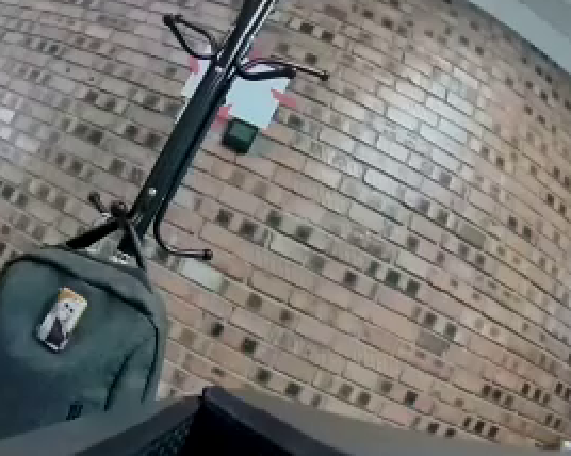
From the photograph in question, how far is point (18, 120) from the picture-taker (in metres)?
0.83

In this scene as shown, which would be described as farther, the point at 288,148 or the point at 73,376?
the point at 288,148

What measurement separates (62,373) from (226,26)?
1.13m

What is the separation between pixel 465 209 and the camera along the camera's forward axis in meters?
1.06

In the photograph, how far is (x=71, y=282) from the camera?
324 mm

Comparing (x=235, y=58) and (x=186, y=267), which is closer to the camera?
(x=235, y=58)

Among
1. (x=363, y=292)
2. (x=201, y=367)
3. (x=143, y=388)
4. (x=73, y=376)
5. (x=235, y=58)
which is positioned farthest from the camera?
(x=363, y=292)

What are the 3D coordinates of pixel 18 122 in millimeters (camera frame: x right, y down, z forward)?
(-891, -384, 828)

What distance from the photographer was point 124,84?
914 mm

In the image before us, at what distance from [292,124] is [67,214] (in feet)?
2.48

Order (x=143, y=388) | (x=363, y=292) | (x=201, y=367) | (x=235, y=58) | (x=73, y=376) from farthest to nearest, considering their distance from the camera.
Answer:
(x=363, y=292) > (x=201, y=367) > (x=235, y=58) > (x=143, y=388) > (x=73, y=376)

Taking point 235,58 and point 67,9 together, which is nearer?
point 235,58

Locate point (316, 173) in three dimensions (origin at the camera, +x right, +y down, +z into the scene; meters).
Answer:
(0.095, -0.162, 0.981)

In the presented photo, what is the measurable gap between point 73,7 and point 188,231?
1005 millimetres

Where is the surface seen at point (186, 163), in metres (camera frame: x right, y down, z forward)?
(-0.161, -0.111, 0.512)

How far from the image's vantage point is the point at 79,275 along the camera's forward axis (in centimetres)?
33.0

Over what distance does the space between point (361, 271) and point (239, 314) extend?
37.6 centimetres

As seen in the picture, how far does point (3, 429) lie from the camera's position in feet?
0.79

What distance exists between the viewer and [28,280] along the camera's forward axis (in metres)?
0.31

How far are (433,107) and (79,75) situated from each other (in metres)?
1.22

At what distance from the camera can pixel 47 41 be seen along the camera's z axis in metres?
0.88

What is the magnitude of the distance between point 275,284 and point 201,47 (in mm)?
804

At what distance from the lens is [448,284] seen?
102.0cm
